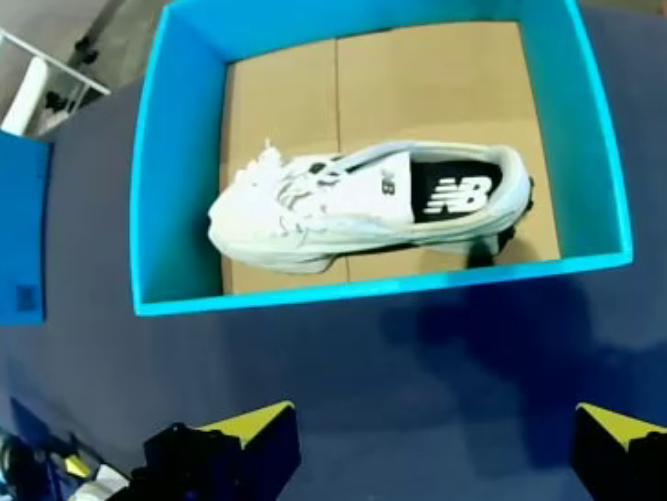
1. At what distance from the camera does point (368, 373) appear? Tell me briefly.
Looks like 37.1 cm.
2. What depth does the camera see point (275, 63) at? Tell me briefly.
Somewhere near 42.2 cm.
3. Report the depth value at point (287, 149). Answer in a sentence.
It's 40.8 cm away.
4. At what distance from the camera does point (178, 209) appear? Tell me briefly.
Roughly 35.2 cm.
